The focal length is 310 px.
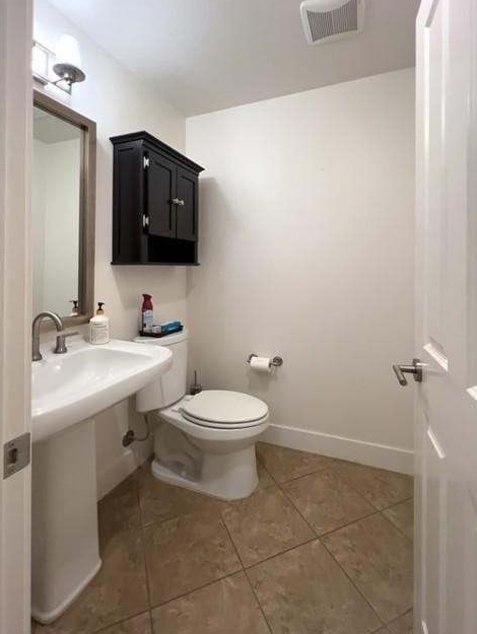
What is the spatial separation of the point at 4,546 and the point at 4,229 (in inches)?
18.1

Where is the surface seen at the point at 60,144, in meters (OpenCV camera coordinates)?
(-0.76, -0.74, 1.35)

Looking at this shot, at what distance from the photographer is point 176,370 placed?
1.74m

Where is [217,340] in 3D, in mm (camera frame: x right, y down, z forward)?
(-144, 164, 2199)

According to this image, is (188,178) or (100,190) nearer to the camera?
(100,190)

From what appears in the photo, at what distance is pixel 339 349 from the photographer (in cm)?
190

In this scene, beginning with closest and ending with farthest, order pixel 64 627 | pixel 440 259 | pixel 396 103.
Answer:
pixel 440 259 → pixel 64 627 → pixel 396 103

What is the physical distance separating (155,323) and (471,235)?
1.63 metres

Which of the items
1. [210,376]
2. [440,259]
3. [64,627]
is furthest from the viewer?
[210,376]

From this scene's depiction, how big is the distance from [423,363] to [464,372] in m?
0.31

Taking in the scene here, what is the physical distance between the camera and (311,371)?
6.48ft

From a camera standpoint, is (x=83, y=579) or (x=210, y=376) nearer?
(x=83, y=579)

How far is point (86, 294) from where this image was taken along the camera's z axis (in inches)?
57.4

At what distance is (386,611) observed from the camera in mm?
1051

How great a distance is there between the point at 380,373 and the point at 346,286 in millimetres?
548

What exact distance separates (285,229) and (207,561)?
1.74 metres

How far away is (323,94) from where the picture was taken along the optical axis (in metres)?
1.81

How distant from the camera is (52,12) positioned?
1282 mm

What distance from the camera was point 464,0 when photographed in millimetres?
534

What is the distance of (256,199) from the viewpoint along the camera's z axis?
6.64 ft

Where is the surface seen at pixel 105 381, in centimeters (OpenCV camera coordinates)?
(-40, 19, 94)

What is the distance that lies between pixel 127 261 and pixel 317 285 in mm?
1104

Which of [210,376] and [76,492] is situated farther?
[210,376]
